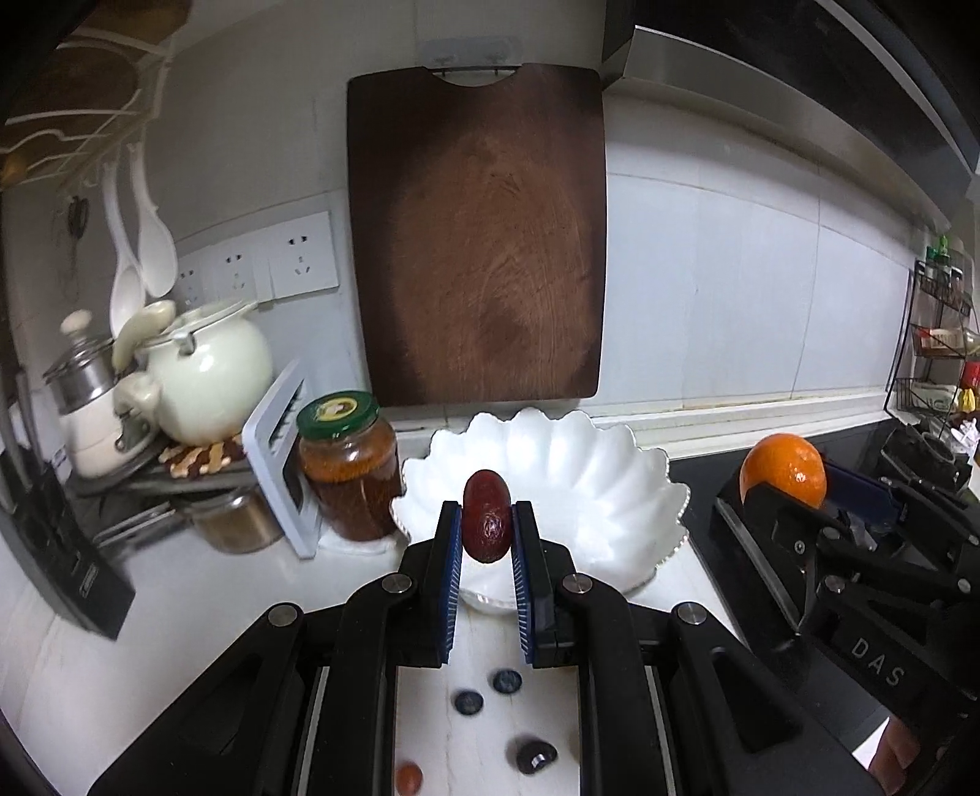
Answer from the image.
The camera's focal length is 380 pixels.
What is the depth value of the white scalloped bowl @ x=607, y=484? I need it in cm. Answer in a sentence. The camera is separated from the white scalloped bowl @ x=607, y=484 by 41.8 cm.
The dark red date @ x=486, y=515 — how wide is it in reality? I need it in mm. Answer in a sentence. Measured across, the dark red date @ x=486, y=515 comes to 16 mm.
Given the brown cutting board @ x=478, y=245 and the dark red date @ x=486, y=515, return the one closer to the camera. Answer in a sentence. Looking at the brown cutting board @ x=478, y=245 and the dark red date @ x=486, y=515, what sits nearer the lens is the dark red date.
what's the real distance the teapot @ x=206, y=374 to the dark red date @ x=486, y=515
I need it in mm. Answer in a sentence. The straight-line distance between the teapot @ x=206, y=374 and the dark red date @ x=486, y=515 is 319 mm.
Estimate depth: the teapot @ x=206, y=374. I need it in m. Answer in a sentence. Along the camera's viewing axis, the teapot @ x=206, y=374 is 0.281 m out.
